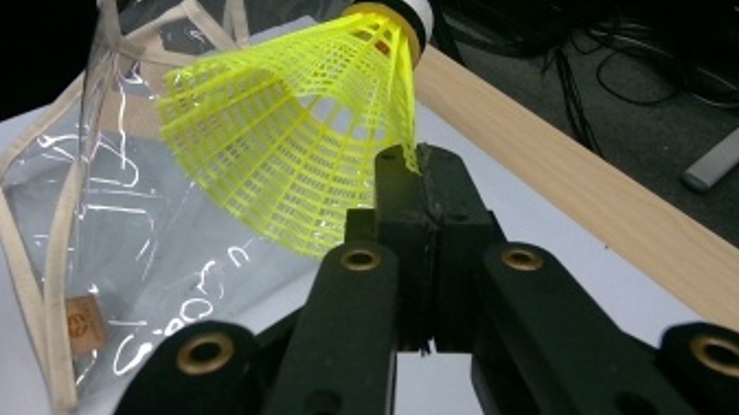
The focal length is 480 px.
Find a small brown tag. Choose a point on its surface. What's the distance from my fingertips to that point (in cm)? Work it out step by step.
Where the fingertips would meet: pixel (412, 183), depth ~ 11.2 cm
Small brown tag: pixel (82, 312), depth ~ 26.8 cm
Ahead = object depth - fingertip depth = 26.8 - 11.2 = 15.6 cm
Right of the fingertips ~ -17.4 cm
Down from the fingertips ~ 8.3 cm
Distance = sqrt(ahead**2 + right**2 + down**2) = sqrt(15.6**2 + (-17.4)**2 + 8.3**2) = 24.8 cm
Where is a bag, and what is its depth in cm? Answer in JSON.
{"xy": [134, 260], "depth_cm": 31.8}
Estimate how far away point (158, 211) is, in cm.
34.7
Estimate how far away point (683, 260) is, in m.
0.357
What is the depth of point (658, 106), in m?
1.456
